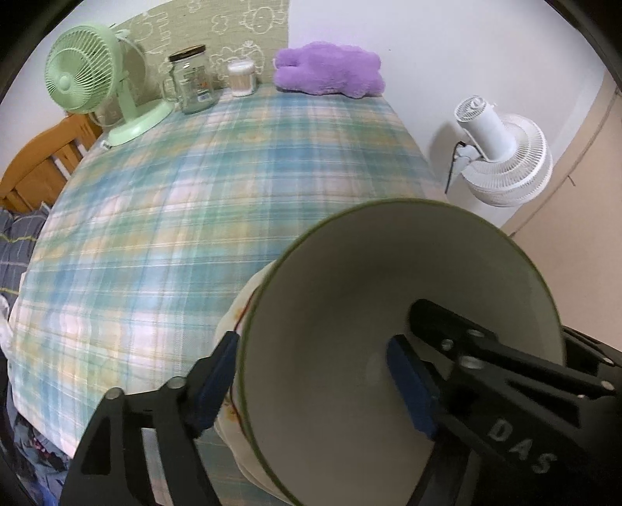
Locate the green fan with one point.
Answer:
[84, 74]

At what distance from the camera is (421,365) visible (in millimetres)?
81

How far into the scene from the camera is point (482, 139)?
0.375 meters

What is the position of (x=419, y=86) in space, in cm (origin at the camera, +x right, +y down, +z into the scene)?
(26.7, -47.0, 42.5)

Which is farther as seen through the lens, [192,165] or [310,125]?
[310,125]

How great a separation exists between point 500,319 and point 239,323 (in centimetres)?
15.0

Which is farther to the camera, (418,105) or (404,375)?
(418,105)

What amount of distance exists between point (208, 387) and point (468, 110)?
0.619 metres

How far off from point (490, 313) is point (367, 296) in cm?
6.4

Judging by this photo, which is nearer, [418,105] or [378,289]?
[378,289]

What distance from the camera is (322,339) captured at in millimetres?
110

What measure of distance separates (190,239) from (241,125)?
22.7 centimetres

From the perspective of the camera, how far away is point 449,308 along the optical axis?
108mm

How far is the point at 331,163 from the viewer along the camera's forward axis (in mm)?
282

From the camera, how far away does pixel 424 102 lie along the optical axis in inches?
18.46

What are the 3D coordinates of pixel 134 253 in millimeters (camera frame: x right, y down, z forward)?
(-199, -20, 211)

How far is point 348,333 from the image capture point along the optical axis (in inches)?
4.55

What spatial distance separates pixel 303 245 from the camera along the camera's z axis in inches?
3.32
